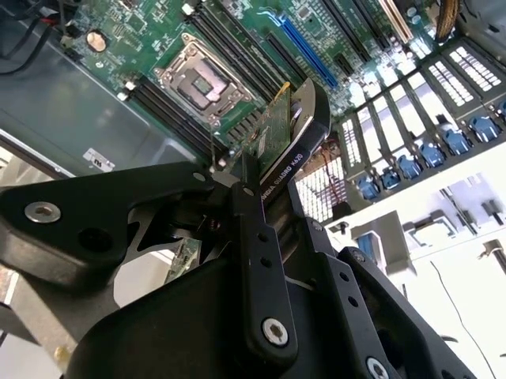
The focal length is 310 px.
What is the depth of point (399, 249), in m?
0.399
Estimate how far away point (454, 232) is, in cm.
50.2
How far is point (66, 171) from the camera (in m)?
0.283
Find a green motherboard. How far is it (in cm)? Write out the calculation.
Location: (255, 45)
Endpoints: (96, 76), (398, 76)
Span in pixels = 398 − 96 = 302 px
Physical span ≈ 35.1 cm
Depth = focal length × physical span / span in pixels = 310 × 35.1 / 302 = 36.0 cm
